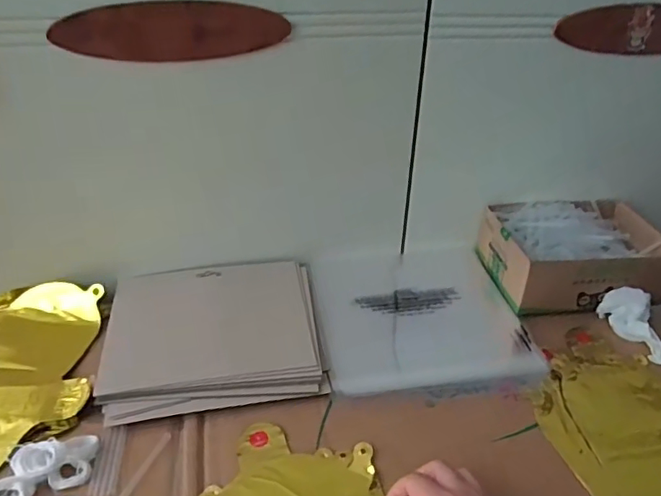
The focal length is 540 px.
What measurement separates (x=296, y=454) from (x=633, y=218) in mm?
480

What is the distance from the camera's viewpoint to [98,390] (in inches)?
20.28

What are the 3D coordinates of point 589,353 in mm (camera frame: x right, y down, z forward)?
(263, 107, 538)

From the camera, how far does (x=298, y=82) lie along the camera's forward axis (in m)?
0.751

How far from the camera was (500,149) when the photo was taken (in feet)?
3.066

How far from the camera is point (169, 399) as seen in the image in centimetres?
48.9

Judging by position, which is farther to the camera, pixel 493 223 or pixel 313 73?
pixel 313 73

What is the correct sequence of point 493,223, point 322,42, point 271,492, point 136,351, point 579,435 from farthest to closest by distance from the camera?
point 322,42
point 493,223
point 136,351
point 579,435
point 271,492

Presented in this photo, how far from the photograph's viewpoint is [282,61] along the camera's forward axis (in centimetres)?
75.1

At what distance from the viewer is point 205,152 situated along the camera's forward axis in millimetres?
767

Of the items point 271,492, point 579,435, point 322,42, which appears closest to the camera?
point 271,492

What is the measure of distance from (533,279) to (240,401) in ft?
1.048

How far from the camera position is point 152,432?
1.547ft

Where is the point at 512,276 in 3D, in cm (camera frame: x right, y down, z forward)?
(20.0, 3.1, 59.1)

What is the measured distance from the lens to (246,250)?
0.789m

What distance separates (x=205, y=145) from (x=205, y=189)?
6.2cm

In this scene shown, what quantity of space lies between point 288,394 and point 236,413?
1.87 inches

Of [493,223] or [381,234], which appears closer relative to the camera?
[493,223]

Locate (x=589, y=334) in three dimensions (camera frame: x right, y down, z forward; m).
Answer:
(0.274, 0.091, 0.562)

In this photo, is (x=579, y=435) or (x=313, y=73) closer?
(x=579, y=435)

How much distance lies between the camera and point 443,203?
1.010 m

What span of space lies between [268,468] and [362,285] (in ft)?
1.179

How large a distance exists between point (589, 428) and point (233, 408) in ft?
1.033
